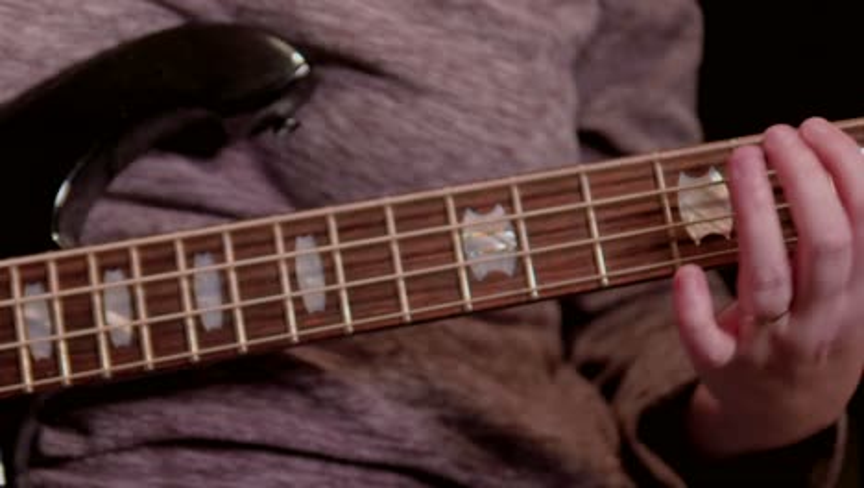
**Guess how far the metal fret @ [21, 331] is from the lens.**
roughly 74.5 cm

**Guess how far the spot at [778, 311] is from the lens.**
roughly 70.1 cm

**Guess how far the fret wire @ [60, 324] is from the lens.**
roughly 74.4 cm

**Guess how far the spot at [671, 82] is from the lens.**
roughly 92.2 cm

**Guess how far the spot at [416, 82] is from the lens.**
roughly 82.7 cm

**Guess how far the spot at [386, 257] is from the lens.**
roughly 73.1 cm

